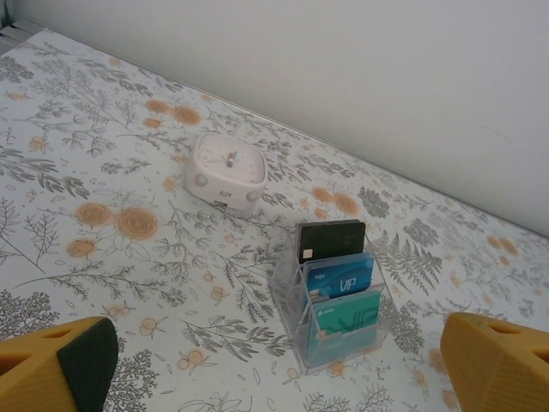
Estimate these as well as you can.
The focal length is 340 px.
If this photo were placed immediately to the left of another photo, would the card holder at pixel <363, 328> be closer to the join than to this photo's outer edge?

Yes

Which half of the photo could you skip when looking for the part of the card holder at pixel <363, 328>, left or right?

Left

